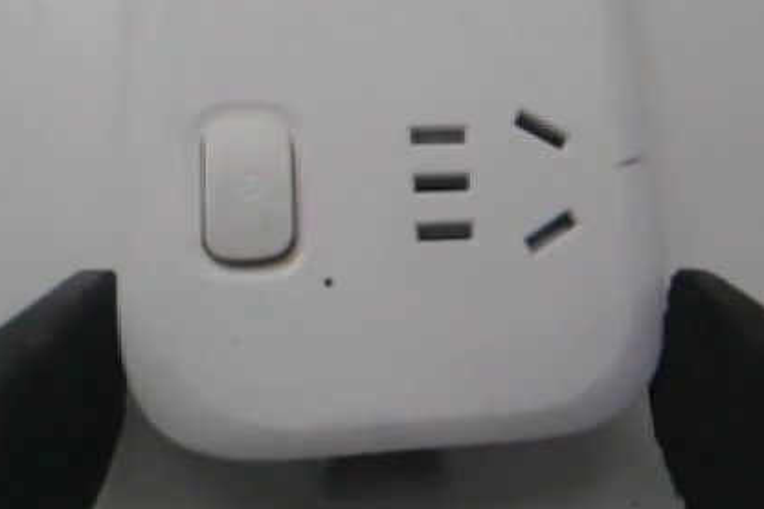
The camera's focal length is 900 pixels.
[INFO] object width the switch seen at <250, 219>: 0.01 m
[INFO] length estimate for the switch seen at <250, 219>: 0.02 m
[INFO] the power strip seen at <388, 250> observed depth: 0.11 m
